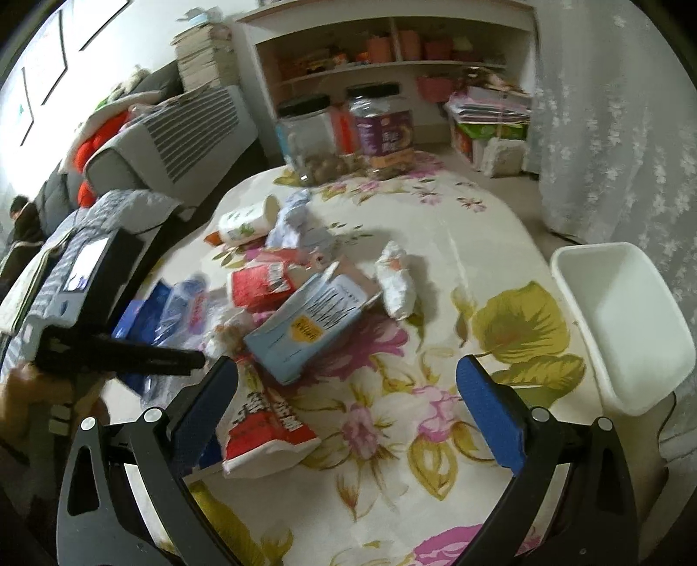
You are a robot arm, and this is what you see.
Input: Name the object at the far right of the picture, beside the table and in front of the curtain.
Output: It is an empty white plastic bin or tub.
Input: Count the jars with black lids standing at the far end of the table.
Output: There are two jars with black lids.
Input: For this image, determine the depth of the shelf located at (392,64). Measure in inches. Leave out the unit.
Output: 31.6
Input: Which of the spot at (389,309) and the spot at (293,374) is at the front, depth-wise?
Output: spot at (293,374)
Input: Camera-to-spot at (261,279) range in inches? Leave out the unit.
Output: 10.0
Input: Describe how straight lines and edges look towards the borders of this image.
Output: They look curved and the corners are dark, as with a wide-angle lens.
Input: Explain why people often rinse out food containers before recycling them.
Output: Rinsing removes leftover food that could cause smells, attract pests or spoil other recyclables.
